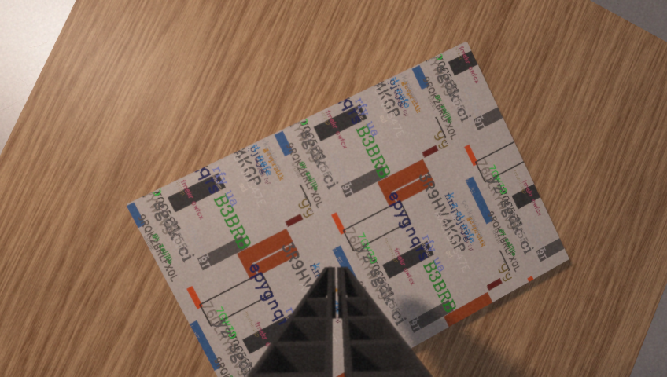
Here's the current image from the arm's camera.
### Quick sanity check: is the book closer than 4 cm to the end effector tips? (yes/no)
No

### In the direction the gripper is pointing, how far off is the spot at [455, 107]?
Approximately 8.0 cm.

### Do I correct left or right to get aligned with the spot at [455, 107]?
Right, judging by the image.

